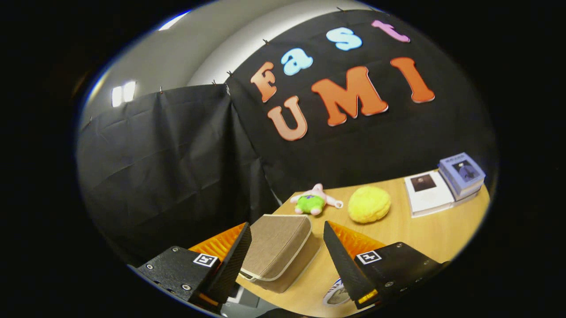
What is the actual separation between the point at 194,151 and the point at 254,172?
55.0 centimetres

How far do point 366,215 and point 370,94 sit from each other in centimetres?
66.1

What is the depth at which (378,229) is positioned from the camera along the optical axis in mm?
365

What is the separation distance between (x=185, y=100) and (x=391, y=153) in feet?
5.108

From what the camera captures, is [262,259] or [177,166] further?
[177,166]

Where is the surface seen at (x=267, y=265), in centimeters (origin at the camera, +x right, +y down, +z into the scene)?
(-4.4, 25.3, 24.2)

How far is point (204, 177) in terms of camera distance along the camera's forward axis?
0.909 meters

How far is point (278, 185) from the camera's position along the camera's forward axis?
1.273m

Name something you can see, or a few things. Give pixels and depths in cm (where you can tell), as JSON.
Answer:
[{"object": "tan lidded fabric storage box", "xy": [276, 251], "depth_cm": 27.8}, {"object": "light wooden table", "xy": [411, 234]}, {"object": "yellow fluffy ball", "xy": [369, 203], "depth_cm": 40.7}]

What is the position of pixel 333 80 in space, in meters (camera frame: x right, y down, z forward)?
(0.267, -0.556, 0.671)

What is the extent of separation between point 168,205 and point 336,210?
38.17 inches

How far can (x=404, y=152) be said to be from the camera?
574 millimetres

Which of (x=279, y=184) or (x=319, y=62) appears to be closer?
(x=319, y=62)

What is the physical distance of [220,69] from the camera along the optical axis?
1.381m

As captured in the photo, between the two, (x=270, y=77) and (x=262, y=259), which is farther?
(x=270, y=77)

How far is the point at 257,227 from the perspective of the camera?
1.339ft

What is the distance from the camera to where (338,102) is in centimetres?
71.4

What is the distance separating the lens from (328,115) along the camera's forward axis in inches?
31.15
